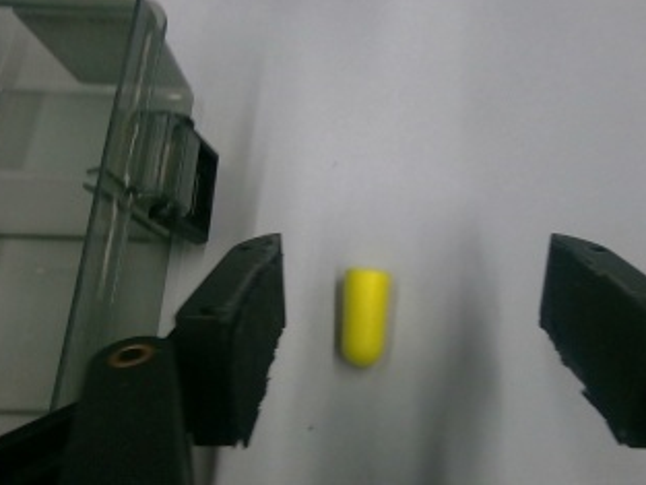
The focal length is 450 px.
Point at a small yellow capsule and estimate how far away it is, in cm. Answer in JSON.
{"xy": [366, 316], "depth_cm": 11.6}
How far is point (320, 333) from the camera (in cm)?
12.5
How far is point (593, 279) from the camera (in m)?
0.078
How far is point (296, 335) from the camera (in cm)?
12.4
